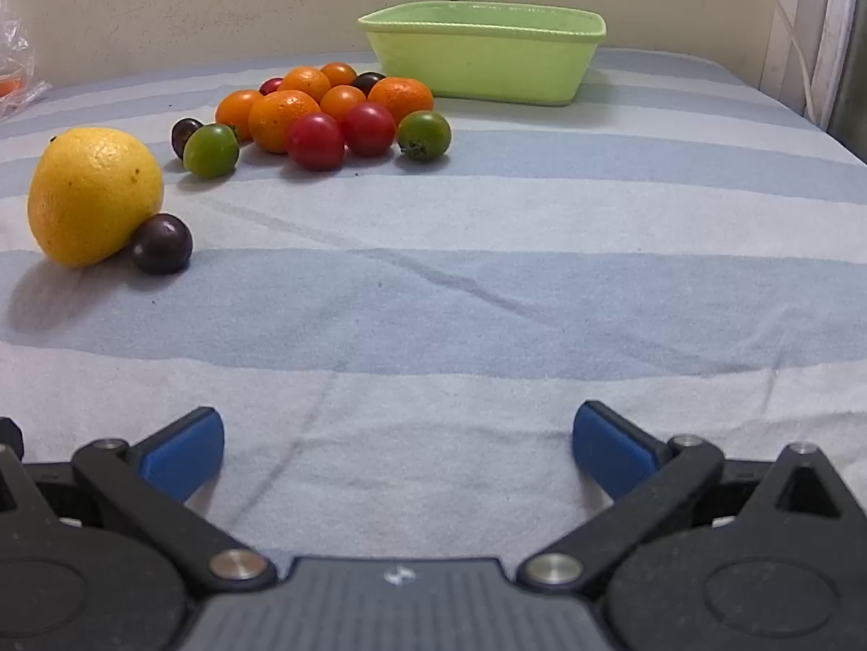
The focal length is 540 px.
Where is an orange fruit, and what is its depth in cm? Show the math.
Pixel: (271, 120)
Edge pixels: (257, 144), (299, 91)
Size in pixels = √((299 - 257)² + (144 - 91)²) = 68 px
Actual size ≈ 3.6 cm
Distance from the camera = focal length · actual size / size in pixels = 540 · 3.6 / 68 = 28.6 cm
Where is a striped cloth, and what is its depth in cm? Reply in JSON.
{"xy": [399, 336], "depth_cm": 17.5}
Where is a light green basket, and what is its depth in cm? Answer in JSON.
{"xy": [494, 52], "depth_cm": 30.7}
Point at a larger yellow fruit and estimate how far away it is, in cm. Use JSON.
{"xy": [95, 184], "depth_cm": 18.2}
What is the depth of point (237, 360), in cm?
16.9
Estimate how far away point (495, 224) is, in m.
0.220
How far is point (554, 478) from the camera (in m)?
0.133
